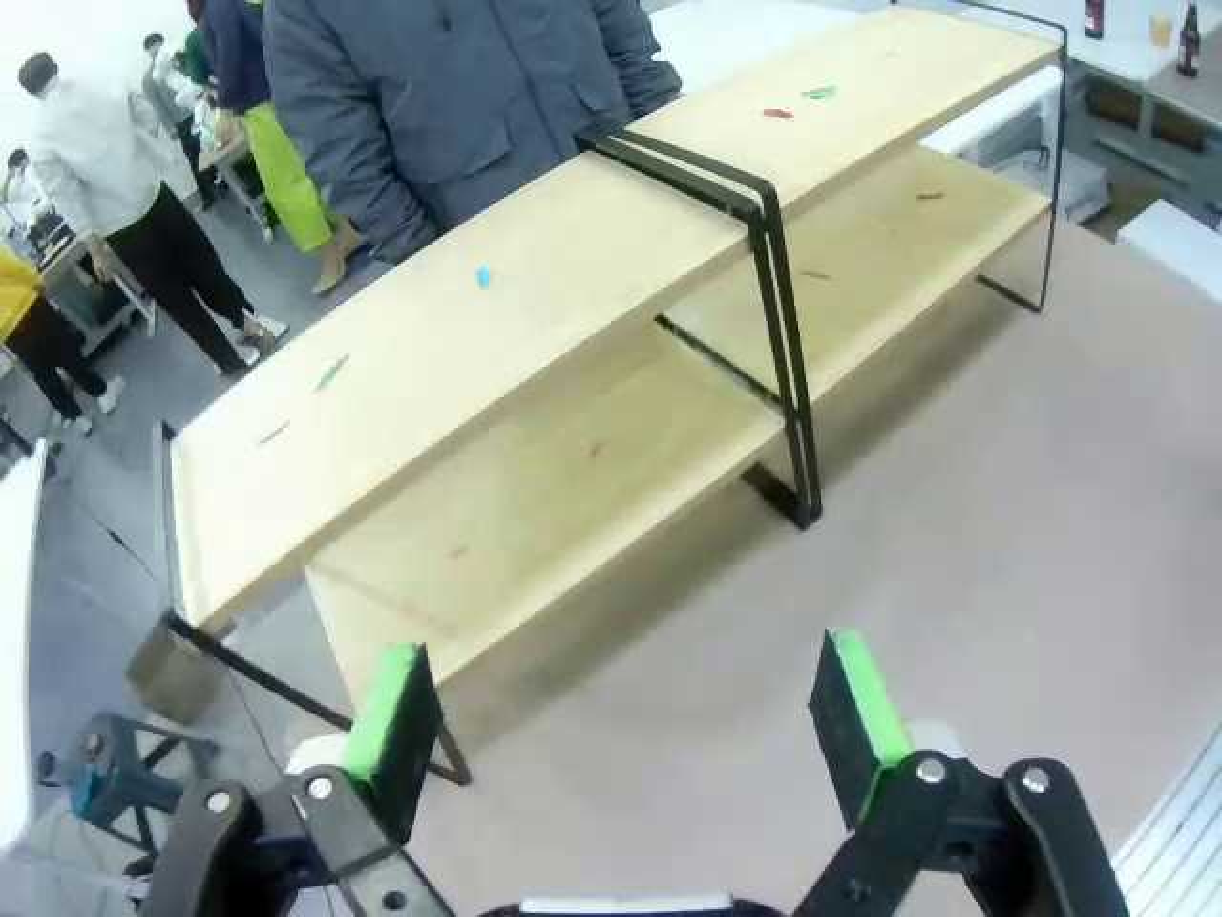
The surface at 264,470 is 13 in above the tabletop.
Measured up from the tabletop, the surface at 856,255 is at 6 in.
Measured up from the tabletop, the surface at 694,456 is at 6 in.
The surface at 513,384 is 13 in above the tabletop.
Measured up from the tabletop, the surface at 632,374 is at 6 in.
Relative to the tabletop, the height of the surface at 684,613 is 0 in.
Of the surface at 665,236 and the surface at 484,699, the surface at 484,699 is lower.
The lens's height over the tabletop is 23 in.
